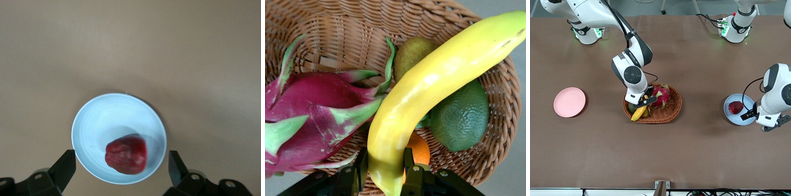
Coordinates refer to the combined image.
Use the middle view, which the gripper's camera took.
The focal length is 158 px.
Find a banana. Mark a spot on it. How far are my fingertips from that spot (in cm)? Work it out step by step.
Where the fingertips would meet: pixel (386, 156), depth: about 16.4 cm
Banana: pixel (428, 89), depth: about 12.6 cm
Forward = object depth - fingertip depth = 12.6 - 16.4 = -3.8 cm
Right of the fingertips: about 3.6 cm
Down from the fingertips: about -6.7 cm
Straight-line distance = sqrt(forward^2 + right^2 + down^2) = sqrt((-3.8)^2 + 3.6^2 + (-6.7)^2) = 8.5 cm
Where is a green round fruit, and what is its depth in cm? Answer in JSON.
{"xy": [460, 118], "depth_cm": 15.6}
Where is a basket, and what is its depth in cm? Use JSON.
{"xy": [346, 40], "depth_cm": 21.4}
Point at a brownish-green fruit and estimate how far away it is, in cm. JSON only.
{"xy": [413, 51], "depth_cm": 16.3}
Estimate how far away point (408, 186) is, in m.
0.091
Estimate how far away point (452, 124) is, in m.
0.160
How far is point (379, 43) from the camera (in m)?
0.212
